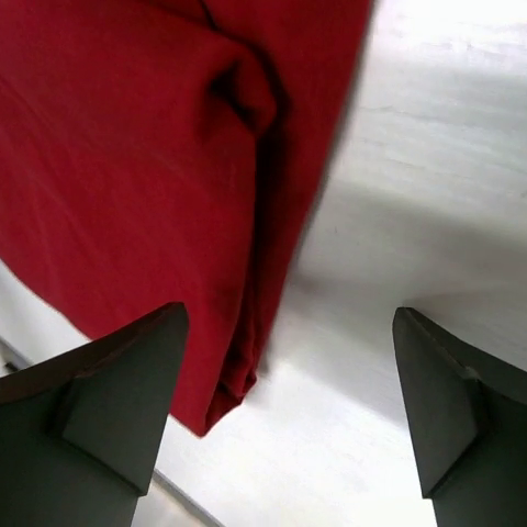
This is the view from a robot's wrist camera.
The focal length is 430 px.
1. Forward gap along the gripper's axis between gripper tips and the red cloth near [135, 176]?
0.064 m
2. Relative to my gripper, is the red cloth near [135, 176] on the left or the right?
Left
